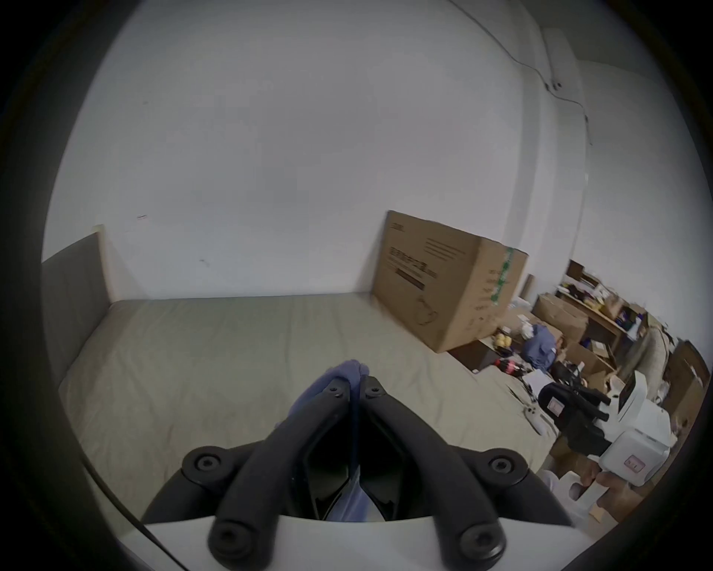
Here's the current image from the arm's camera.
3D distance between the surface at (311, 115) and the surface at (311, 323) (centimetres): 92.3
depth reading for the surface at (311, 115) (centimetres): 72.7
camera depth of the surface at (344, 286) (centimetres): 119.7
